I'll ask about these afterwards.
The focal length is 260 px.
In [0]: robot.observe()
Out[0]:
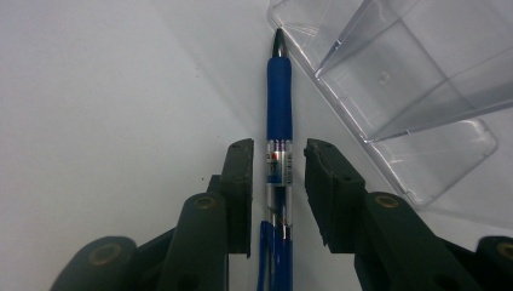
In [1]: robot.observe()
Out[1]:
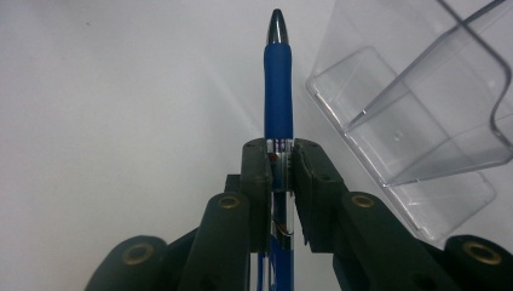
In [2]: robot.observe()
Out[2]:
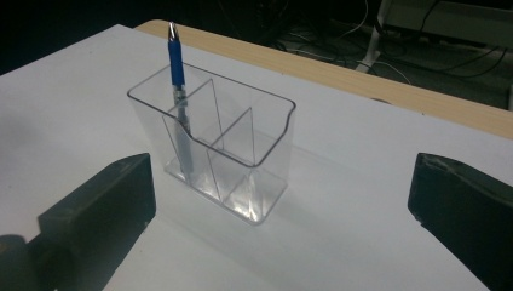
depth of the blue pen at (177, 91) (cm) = 24.0
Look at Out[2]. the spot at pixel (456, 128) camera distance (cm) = 31.2
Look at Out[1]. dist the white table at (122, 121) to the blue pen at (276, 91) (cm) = 12.6
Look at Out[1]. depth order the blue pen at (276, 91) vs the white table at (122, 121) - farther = white table
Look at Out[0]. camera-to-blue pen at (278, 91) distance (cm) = 9.9
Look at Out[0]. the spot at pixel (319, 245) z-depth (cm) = 12.3
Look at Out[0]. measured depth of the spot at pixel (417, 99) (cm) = 13.3
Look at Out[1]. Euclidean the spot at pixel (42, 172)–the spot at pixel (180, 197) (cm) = 8.9
